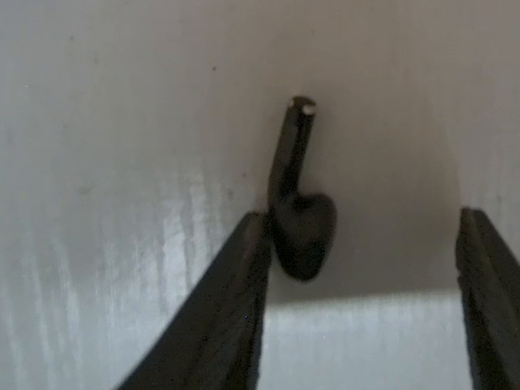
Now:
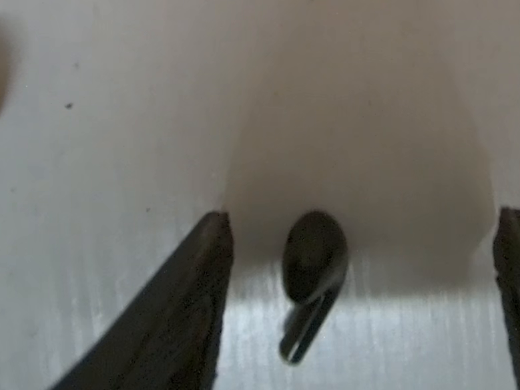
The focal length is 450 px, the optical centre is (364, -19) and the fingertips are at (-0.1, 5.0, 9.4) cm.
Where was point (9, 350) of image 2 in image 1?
[61, 205]
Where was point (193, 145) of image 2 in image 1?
[264, 6]
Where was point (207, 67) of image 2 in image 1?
out of view
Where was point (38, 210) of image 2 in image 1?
[99, 60]
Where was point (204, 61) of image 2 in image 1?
out of view
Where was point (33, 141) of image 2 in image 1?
out of view
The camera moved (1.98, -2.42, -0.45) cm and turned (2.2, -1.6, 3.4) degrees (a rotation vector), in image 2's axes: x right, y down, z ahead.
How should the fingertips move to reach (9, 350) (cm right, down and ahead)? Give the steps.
Match in image 1: (61, 205)
Lens distortion: small, but non-square pixels can throw off triangulation
Estimated depth ≈ 9.7 cm
Right of the camera ≈ -7.7 cm
Down from the camera ≈ 7.5 cm
From the fingertips = (right, down, depth) − fingertips = (-7.7, 7.5, 9.7) − (-0.1, 5.0, 9.4) = (-7.6, 2.5, 0.3) cm
If I closed now, would that point be between the fingertips? no
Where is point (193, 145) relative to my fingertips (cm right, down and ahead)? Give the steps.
Match in image 1: (264, 6)
Lens distortion: small
With the camera's turn undone = (264, 6) rotated by (-2.2, 1.6, -3.4) degrees = (279, 29)
Disparity in y = 29 − 145 = -116 px
Pixels from centre = 29 − (-19) = 48 px
Depth = (focal length × move down − pixels from centre × move ahead) / disparity = (450 × (-2.42) − 48 × (-0.45)) / (-116) = (-1089 − (-21.6)) / (-116) = -1067.4 / (-116) = 9.2 cm
Right of the camera ≈ -3.5 cm
Down from the camera ≈ 3.2 cm
From the fingertips = (right, down, depth) − fingertips = (-3.5, 3.2, 9.2) − (-0.1, 5.0, 9.4) = (-3.4, -1.8, -0.2) cm
If I closed now, would that point be between the fingertips? maybe
